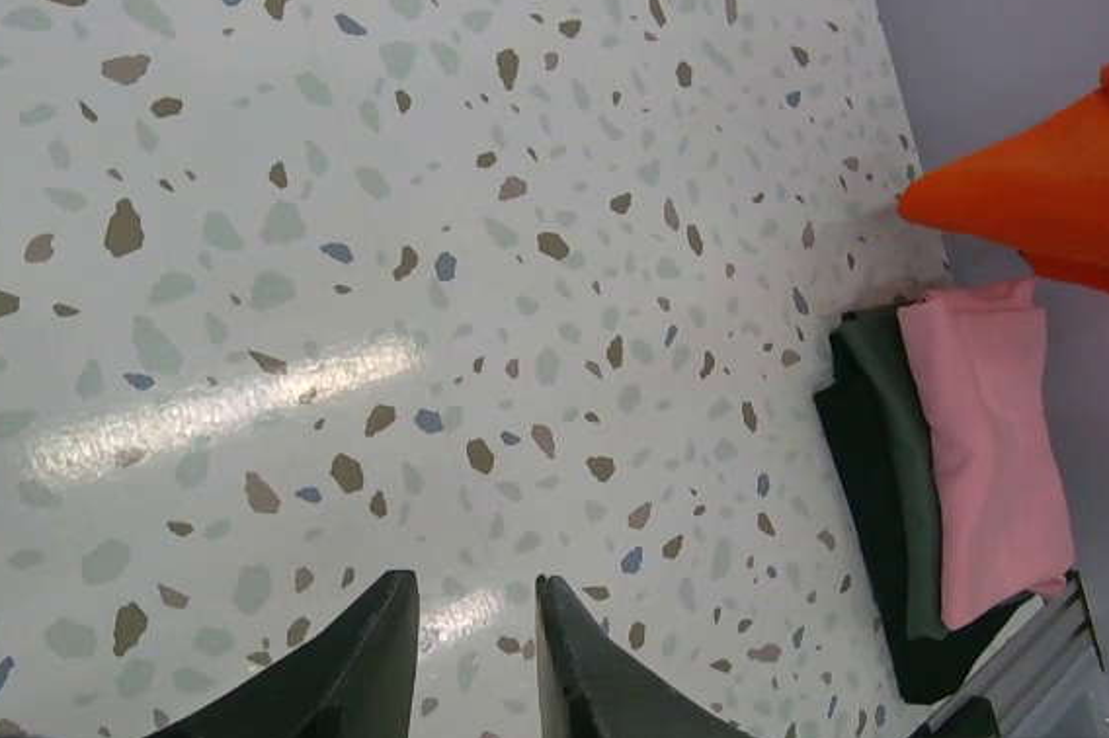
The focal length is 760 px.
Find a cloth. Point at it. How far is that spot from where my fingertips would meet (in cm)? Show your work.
Where the fingertips would meet: at (474, 585), depth ≈ 14.8 cm
Cloth: at (975, 344), depth ≈ 52.5 cm
Ahead = object depth - fingertip depth = 52.5 - 14.8 = 37.7 cm
Right of the fingertips ≈ 32.7 cm
Down from the fingertips ≈ -10.4 cm
Total distance = √(ahead² + right² + down²) = √(37.7² + 32.7² + (-10.4)²) = 51.0 cm
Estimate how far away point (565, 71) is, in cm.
44.4
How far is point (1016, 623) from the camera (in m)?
0.644
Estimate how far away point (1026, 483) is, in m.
0.565
